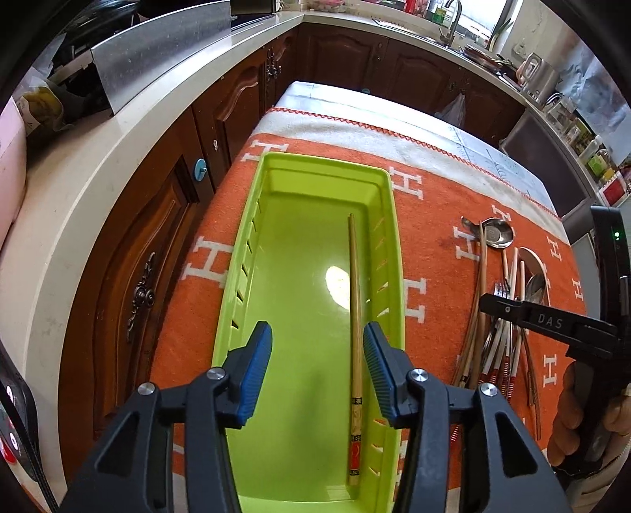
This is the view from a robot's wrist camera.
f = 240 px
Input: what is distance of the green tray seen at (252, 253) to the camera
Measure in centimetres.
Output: I'd estimate 19.3 cm.
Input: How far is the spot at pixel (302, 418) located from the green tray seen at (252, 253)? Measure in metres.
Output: Roughly 0.135 m in a straight line.
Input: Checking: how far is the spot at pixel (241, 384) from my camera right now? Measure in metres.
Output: It's about 0.073 m away.
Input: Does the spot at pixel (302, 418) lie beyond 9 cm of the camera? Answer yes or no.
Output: Yes.
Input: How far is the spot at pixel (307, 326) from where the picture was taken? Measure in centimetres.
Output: I'd say 18.5 cm.
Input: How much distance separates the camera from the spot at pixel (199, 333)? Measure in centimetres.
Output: Depth: 17.2 cm.
